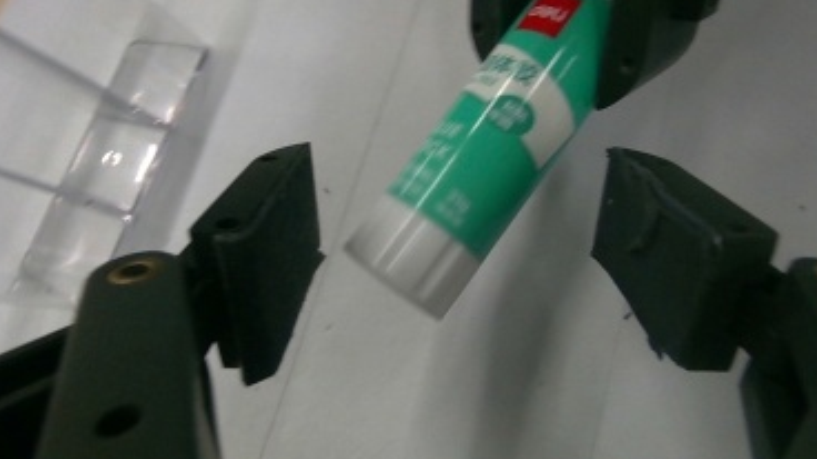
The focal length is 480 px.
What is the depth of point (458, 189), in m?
0.090
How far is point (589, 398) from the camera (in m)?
0.122
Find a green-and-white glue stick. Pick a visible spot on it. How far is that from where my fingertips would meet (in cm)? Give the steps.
Where the fingertips would meet: at (447, 205), depth ≈ 10.8 cm
Green-and-white glue stick: at (460, 189), depth ≈ 9.0 cm
Ahead = object depth - fingertip depth = 9.0 - 10.8 = -1.8 cm
Right of the fingertips ≈ 0.2 cm
Down from the fingertips ≈ -0.2 cm
Distance = √(ahead² + right² + down²) = √((-1.8)² + 0.2² + (-0.2)²) = 1.8 cm
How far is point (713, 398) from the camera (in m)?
0.113
